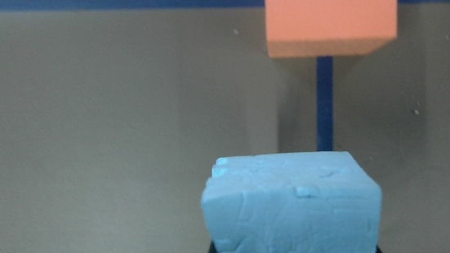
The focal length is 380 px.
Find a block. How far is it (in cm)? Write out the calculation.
Position in the image: (292, 217)
Opposite edges: (209, 231), (377, 231)
Size in the image = 377 − 209 = 168 px
Physical size ≈ 5.7 cm
Distance from the camera = focal length × physical size / size in the image = 380 × 5.7 / 168 = 12.9 cm
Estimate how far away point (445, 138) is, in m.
0.229
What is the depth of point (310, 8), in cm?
17.1
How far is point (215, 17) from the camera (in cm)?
23.1
